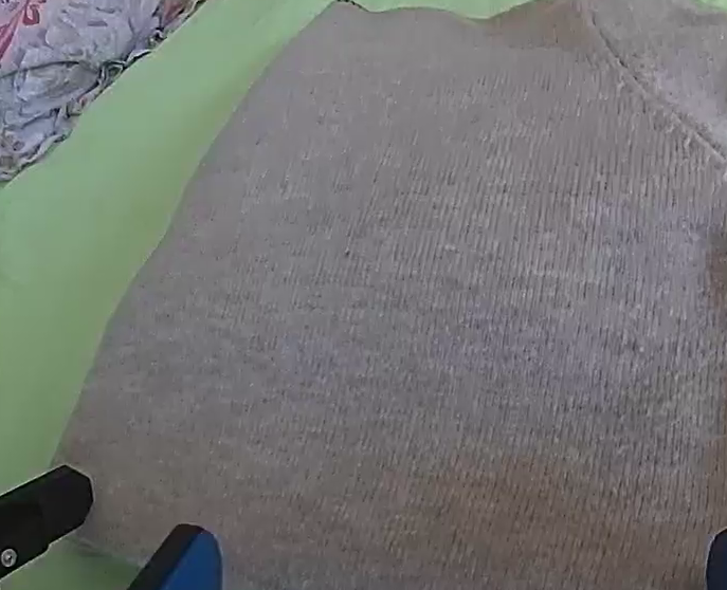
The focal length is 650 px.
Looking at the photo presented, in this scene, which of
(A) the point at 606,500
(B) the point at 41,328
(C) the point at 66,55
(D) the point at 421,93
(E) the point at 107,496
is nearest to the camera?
(A) the point at 606,500

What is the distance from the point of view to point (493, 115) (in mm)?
198

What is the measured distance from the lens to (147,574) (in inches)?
3.63

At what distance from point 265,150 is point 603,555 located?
171 mm

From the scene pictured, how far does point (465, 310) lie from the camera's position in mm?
162

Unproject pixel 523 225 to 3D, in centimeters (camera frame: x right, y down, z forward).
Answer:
(4.1, -1.9, 16.7)

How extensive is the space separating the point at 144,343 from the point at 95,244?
0.657 feet

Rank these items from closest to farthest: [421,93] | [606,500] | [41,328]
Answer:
1. [606,500]
2. [421,93]
3. [41,328]

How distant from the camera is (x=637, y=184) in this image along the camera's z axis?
0.527 ft

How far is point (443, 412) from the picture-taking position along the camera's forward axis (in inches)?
6.09

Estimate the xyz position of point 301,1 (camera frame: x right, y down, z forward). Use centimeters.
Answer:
(-5.6, -23.5, 48.5)

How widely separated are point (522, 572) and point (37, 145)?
0.587 m

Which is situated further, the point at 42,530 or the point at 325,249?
the point at 325,249

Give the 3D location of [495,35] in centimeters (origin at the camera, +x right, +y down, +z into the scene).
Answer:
(5.6, -11.7, 27.2)

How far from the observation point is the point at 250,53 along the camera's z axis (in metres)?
0.467

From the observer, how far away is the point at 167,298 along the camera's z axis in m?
0.203

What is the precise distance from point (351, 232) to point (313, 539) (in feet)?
0.281

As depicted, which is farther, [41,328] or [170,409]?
[41,328]

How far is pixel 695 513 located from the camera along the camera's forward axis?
0.119 meters

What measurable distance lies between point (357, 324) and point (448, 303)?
0.081 ft

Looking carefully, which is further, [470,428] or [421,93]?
[421,93]

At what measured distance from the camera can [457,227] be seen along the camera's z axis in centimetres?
17.3

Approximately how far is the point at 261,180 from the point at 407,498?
0.394 feet
